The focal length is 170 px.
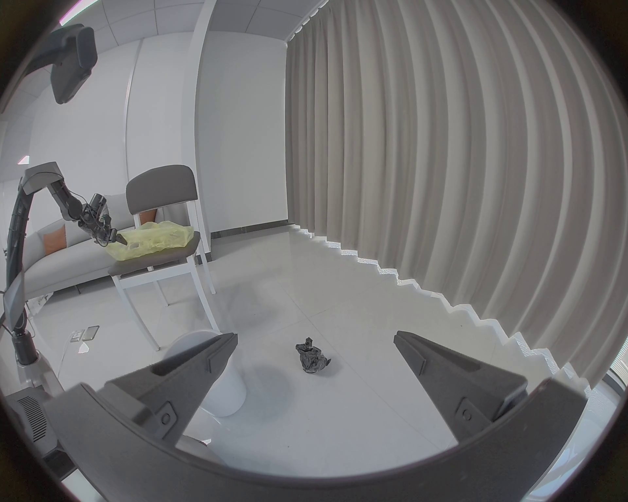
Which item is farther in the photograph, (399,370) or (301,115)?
(301,115)

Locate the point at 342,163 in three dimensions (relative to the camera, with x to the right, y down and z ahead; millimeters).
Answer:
(256, -804, 1420)

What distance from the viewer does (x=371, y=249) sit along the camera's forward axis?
1360 millimetres

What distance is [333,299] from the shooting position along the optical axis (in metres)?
0.969

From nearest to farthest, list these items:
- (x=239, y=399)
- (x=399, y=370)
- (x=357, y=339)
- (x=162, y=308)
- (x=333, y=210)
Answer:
1. (x=239, y=399)
2. (x=399, y=370)
3. (x=357, y=339)
4. (x=162, y=308)
5. (x=333, y=210)

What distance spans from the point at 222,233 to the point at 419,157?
7.308 ft

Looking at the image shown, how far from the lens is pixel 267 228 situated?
2382 millimetres

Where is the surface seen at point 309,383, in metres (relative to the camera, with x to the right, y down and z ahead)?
(-0.015, 0.481, 0.521)

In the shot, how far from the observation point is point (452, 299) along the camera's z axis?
78.9 centimetres

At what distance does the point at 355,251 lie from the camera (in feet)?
5.084

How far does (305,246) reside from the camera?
1.763 metres

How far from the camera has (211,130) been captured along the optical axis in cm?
155.6

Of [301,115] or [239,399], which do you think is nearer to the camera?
[239,399]

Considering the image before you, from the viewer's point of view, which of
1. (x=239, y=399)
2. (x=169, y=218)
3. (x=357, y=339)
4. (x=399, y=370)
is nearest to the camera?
(x=239, y=399)

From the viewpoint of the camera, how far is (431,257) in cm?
86.9

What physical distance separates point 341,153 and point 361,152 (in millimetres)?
245

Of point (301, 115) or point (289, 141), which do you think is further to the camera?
point (289, 141)

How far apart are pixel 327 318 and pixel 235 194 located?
75.10 inches

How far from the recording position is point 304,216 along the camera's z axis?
2136 mm

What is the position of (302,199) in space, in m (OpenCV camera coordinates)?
(-0.151, -0.661, 2.069)

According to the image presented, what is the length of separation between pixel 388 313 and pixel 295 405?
63.5 centimetres

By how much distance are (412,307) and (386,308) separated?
0.162m

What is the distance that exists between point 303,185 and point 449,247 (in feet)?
5.542
